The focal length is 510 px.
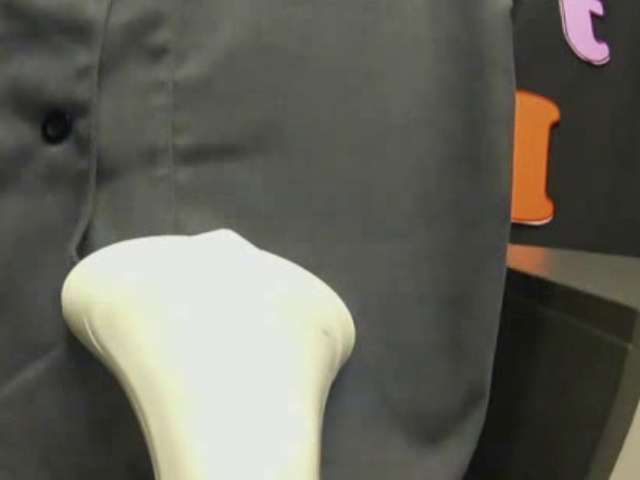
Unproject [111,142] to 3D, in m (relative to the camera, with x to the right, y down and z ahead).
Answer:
(-0.092, -0.054, 0.215)

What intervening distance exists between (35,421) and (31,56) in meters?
0.202

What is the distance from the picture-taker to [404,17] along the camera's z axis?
0.803 ft

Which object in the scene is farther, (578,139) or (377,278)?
(578,139)

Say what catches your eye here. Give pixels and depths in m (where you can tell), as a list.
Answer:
- white garment steamer (221,399)
- dark grey button-up shirt (268,102): 0.229 m

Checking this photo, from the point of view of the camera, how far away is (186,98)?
8.72 inches

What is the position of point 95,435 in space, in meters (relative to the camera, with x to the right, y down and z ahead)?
(-0.101, 0.099, 0.198)

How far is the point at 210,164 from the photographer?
8.82 inches

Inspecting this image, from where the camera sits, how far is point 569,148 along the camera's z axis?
106.3 cm

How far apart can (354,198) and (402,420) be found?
0.394 ft

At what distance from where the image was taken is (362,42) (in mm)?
238

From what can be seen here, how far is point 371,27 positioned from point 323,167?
0.092 m

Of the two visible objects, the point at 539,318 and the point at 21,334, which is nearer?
the point at 21,334

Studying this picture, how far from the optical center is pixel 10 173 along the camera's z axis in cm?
20.5

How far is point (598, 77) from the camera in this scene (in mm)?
1068

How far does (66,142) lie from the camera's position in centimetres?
21.0

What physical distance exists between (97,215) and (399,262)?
0.138 meters
